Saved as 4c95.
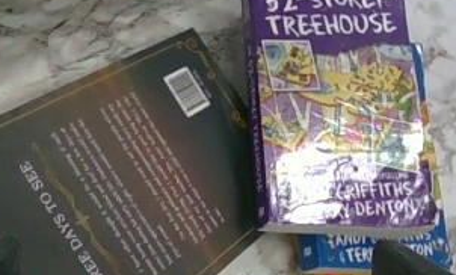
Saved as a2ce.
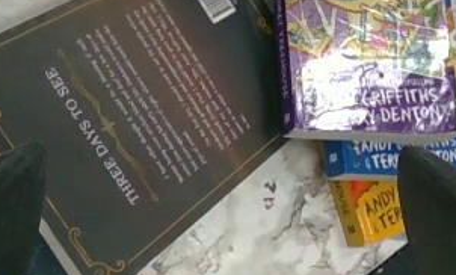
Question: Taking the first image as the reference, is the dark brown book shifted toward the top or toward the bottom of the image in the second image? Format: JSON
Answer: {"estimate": "toward the top"}

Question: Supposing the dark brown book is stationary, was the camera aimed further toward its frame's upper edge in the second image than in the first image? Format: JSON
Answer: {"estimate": "no"}

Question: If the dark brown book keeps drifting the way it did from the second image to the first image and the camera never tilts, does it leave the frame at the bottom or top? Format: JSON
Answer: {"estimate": "bottom"}

